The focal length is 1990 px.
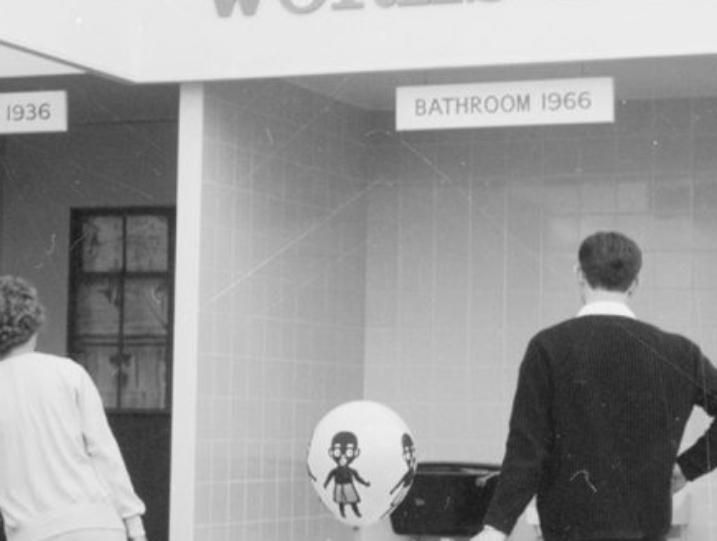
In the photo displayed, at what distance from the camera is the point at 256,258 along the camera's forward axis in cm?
810

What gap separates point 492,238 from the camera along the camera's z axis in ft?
29.9

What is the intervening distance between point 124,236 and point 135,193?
0.76 ft

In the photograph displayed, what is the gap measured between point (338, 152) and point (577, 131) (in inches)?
42.2

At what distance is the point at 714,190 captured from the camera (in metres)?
8.67

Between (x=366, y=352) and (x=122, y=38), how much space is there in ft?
7.43

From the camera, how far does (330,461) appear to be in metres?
7.26

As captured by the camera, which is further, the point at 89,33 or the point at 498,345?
the point at 498,345

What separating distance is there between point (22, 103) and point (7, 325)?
1495mm

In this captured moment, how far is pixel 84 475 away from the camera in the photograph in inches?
248

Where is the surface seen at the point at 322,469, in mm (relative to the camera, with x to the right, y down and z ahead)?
(-133, 731, 7290)

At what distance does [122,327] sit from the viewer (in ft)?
32.7

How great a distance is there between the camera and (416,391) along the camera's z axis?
916 cm

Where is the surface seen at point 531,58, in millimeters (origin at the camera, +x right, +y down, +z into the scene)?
(621, -760, 7190)

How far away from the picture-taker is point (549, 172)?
29.5 ft

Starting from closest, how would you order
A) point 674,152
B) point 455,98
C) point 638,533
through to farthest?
point 638,533
point 455,98
point 674,152

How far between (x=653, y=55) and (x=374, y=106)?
2140 mm

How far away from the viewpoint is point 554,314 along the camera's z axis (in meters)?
8.99

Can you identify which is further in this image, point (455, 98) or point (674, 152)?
point (674, 152)

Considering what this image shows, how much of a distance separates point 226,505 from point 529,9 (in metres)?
2.26

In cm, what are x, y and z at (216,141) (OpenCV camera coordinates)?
(-56, -51, 780)

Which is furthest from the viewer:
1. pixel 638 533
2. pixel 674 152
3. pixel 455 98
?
pixel 674 152
